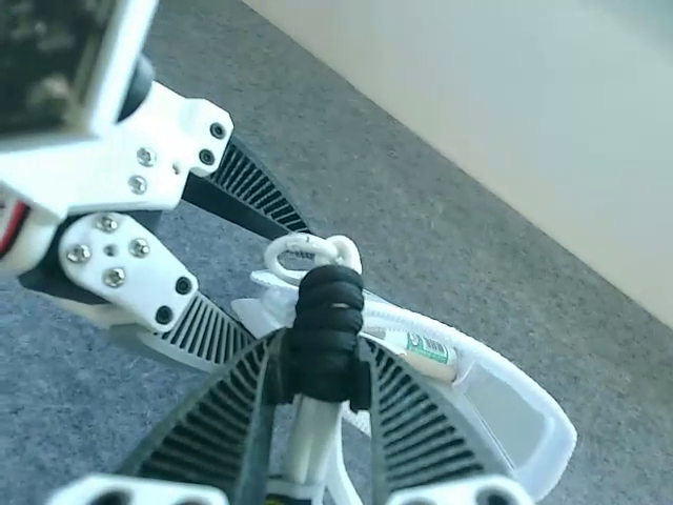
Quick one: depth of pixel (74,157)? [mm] 115 millimetres
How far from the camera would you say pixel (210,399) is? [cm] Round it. 10 centimetres
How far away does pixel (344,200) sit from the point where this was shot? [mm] 439 millimetres
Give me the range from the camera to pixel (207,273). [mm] 329 millimetres
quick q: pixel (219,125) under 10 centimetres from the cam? No
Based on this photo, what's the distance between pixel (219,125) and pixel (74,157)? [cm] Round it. 6 centimetres
